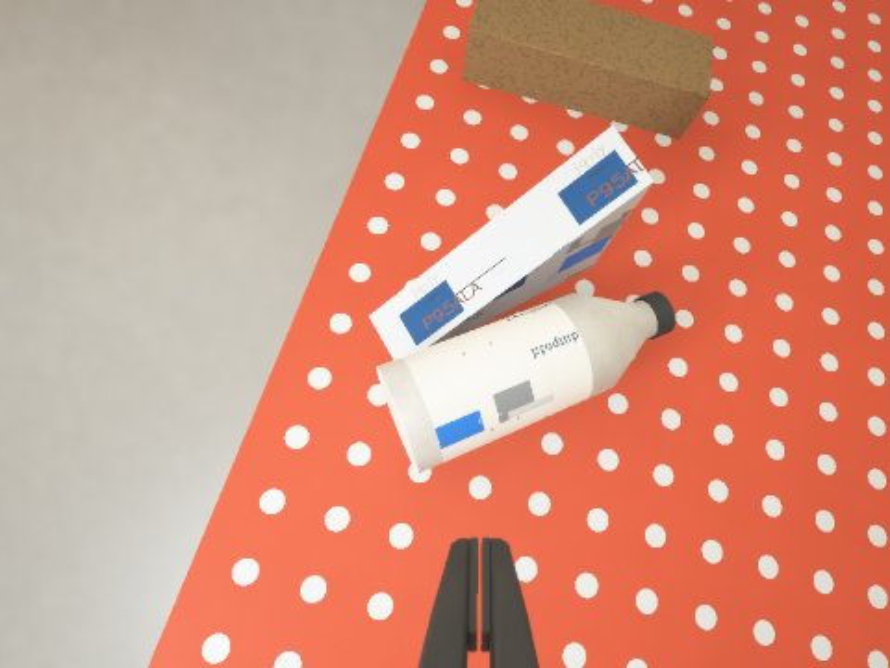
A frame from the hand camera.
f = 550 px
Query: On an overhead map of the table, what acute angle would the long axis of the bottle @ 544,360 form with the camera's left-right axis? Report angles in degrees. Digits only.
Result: 23
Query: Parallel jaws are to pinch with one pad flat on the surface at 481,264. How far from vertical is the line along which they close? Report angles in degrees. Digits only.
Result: 34
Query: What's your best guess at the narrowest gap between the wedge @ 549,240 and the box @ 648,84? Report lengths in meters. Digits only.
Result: 0.11
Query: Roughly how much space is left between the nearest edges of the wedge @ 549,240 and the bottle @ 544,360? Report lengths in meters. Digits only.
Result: 0.01
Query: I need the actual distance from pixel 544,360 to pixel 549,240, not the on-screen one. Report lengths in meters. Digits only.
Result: 0.08
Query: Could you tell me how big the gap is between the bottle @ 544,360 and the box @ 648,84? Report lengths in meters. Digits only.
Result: 0.17
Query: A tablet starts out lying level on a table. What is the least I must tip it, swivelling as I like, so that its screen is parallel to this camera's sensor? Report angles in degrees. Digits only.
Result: 20
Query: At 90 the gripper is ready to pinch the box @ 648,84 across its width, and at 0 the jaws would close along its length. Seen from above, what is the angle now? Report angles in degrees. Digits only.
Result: 11
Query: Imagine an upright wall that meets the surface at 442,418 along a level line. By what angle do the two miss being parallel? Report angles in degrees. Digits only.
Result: 65
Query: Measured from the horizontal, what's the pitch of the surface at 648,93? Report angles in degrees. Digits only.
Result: 90
